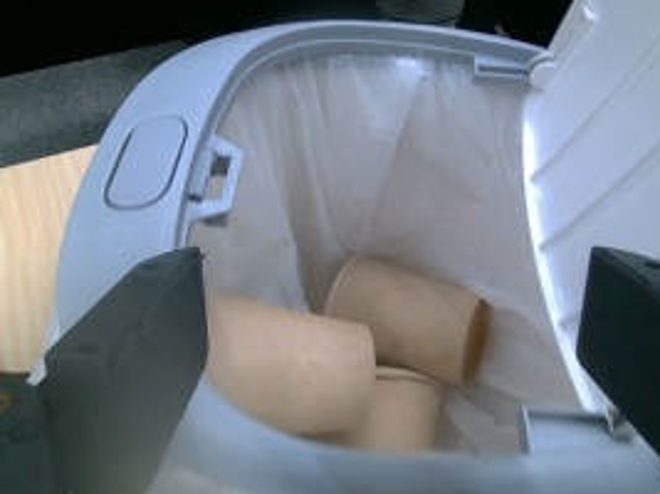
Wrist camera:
Query: Work out how far the spot at 411,11 is from the camera's viewpoint. Reply in plain English.
Result: Close to 165.7 cm.
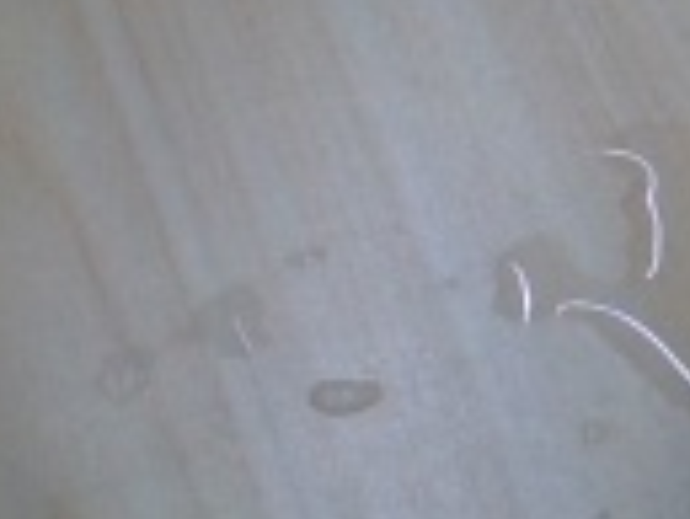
Query: Work out how far the spot at 435,345 is from the camera's viewpoint. Reply in plain English.
Result: Close to 10.8 cm.
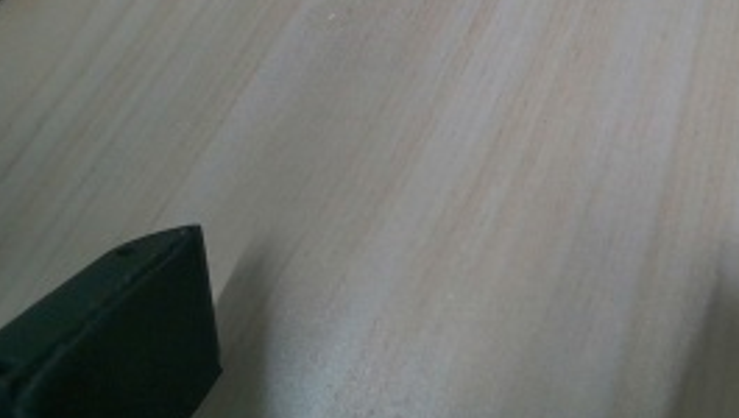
Query: Work out how far the spot at 227,243 is from the camera's viewpoint. Reply in plain English.
Result: Close to 10.9 cm.
